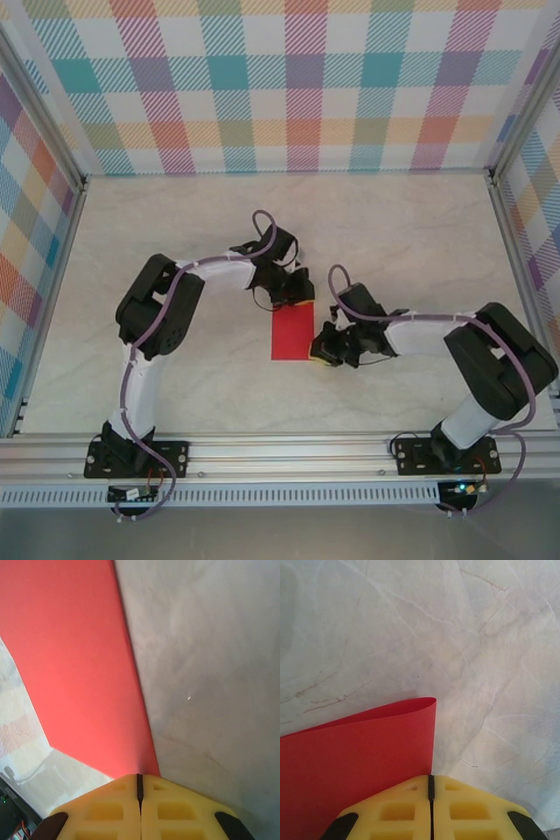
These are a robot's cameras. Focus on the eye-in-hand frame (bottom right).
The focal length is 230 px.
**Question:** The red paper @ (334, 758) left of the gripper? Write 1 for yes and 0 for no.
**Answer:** 1

